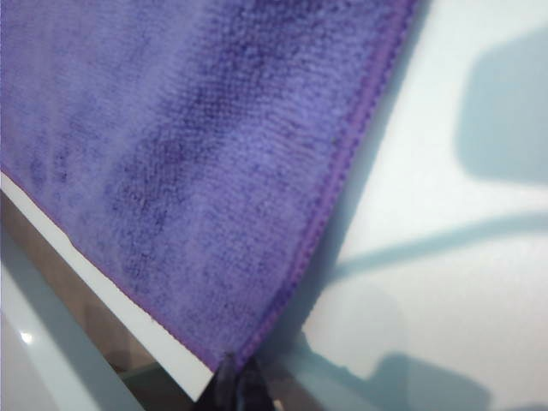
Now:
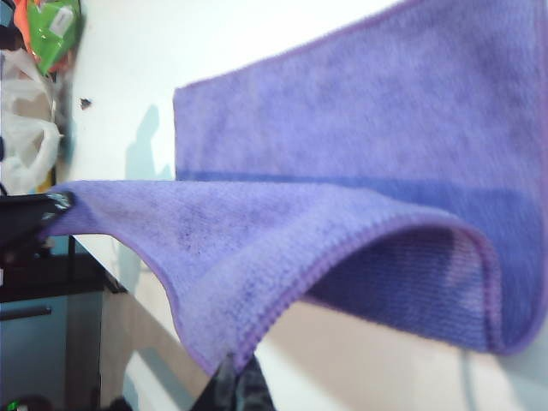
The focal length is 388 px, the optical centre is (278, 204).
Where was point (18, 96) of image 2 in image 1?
out of view
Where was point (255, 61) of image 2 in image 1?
out of view
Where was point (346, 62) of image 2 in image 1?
out of view
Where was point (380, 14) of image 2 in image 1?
out of view
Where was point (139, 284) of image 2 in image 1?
out of view
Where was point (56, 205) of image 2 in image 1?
out of view
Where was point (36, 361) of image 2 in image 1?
out of view
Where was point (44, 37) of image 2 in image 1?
out of view
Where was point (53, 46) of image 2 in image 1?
out of view
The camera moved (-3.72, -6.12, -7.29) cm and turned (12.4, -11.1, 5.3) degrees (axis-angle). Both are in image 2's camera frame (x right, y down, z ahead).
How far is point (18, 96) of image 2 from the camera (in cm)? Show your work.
In image 1: out of view, so can't triangulate
Depth ≈ 65.2 cm
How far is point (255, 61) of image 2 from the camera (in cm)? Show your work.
In image 1: out of view, so can't triangulate
Depth ≈ 26.5 cm
